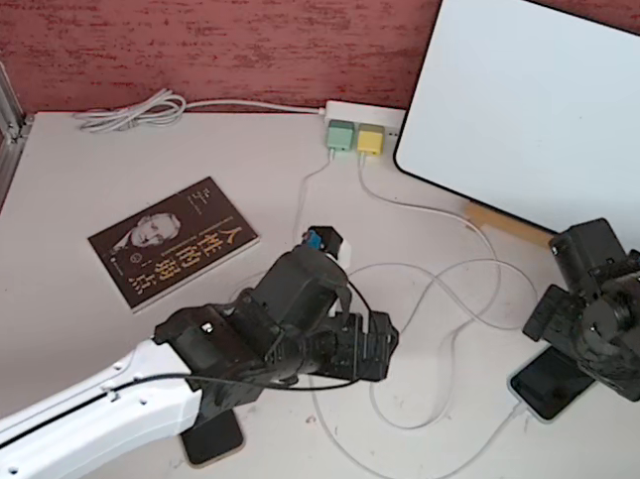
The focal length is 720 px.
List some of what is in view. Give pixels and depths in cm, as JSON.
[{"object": "green charger plug", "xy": [340, 133], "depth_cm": 118.2}, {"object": "white power strip cord", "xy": [160, 109], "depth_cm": 121.9}, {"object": "dark portrait book", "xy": [151, 249], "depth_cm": 104.6}, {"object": "wooden tablet stand", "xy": [496, 222], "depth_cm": 105.5}]
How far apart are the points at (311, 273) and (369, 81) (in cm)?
67.7
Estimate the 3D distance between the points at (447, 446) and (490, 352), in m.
0.14
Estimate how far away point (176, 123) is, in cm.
122.3
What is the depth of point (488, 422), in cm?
90.2
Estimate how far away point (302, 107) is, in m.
1.24
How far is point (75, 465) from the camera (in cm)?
47.4
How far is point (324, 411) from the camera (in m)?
0.91
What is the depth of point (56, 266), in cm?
103.9
